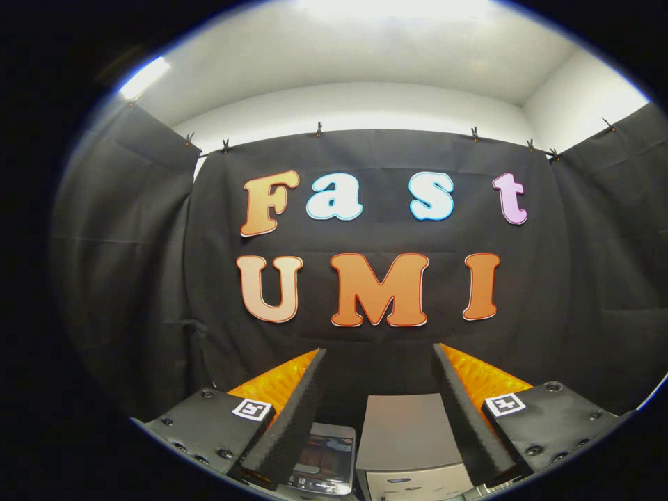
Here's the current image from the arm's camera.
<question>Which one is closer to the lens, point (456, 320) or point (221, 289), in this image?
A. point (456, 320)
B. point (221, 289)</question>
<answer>A. point (456, 320)</answer>
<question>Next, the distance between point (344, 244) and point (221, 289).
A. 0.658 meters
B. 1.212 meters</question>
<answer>A. 0.658 meters</answer>
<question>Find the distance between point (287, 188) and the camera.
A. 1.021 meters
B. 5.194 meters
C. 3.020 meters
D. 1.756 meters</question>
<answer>A. 1.021 meters</answer>
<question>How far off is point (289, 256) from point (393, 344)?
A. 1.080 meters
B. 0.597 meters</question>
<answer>B. 0.597 meters</answer>
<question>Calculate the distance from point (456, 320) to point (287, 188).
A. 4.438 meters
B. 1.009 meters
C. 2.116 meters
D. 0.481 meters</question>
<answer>B. 1.009 meters</answer>
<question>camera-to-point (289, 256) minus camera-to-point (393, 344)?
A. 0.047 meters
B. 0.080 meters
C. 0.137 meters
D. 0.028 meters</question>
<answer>C. 0.137 meters</answer>
